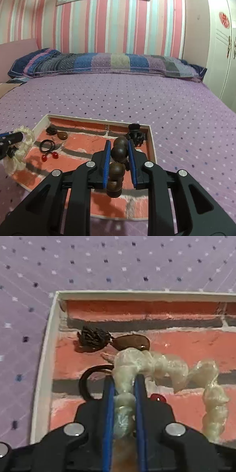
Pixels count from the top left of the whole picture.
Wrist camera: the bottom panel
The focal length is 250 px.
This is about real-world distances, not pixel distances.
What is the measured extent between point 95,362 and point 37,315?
0.10 meters

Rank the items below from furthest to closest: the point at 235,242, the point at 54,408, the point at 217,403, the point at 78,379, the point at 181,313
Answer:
the point at 235,242, the point at 181,313, the point at 78,379, the point at 54,408, the point at 217,403

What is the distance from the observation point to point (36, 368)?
0.25m

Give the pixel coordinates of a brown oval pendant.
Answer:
(132, 341)

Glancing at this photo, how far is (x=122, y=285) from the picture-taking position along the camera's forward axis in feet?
1.10

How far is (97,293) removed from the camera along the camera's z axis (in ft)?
0.91

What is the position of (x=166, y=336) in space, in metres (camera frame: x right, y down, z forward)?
(0.055, -0.020, 0.282)

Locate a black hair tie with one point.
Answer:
(90, 379)

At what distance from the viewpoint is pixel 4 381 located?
0.24m

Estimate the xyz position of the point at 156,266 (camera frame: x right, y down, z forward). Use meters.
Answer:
(0.061, -0.137, 0.370)

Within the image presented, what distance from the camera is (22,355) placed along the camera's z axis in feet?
0.85

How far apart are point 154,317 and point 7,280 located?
0.736 feet

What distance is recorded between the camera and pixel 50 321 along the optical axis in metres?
0.24

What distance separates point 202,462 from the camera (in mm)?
63

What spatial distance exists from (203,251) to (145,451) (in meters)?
0.43

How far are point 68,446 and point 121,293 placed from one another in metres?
0.23

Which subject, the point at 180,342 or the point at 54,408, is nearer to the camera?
the point at 54,408

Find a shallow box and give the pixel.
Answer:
(41, 375)

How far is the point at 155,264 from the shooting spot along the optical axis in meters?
0.37

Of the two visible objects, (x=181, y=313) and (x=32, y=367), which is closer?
(x=32, y=367)
